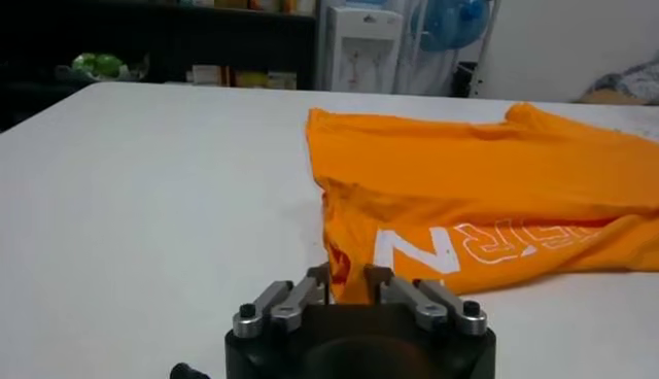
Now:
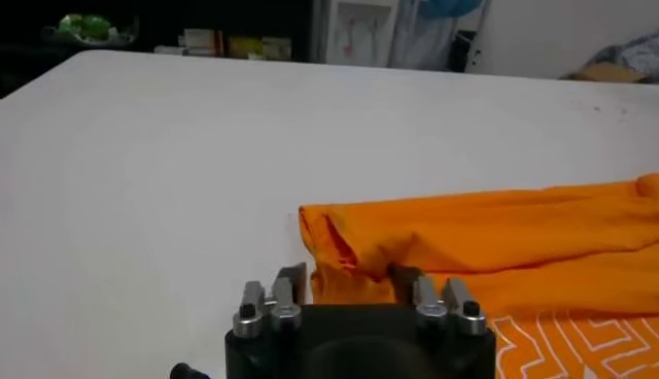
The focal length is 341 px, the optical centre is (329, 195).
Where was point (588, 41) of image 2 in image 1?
[587, 70]
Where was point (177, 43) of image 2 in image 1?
[185, 79]
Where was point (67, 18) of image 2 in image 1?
[80, 57]
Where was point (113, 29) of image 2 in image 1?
[124, 66]
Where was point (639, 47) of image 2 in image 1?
[638, 75]
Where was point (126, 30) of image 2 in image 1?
[136, 67]
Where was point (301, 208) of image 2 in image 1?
[327, 237]
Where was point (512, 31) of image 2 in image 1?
[512, 61]
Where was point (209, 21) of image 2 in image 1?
[217, 58]
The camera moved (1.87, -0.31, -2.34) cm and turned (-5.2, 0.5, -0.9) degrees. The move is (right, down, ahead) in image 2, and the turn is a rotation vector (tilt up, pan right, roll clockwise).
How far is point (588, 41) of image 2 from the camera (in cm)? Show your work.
Match in image 1: (587, 70)
Lens distortion: small
Corrected for the turn = (587, 70) rotated by (5.2, -0.5, 0.9) degrees = (594, 39)
Shift in x = 594 − 588 = 6 px, too small to triangulate
Estimated depth ≈ 196.0 cm
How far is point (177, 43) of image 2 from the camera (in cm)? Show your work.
Match in image 1: (185, 79)
Lens distortion: small
Corrected for the turn = (185, 79) rotated by (5.2, -0.5, 0.9) degrees = (178, 40)
Shift in y = 40 − 43 = -3 px, too small to triangulate
Estimated depth ≈ 169.0 cm
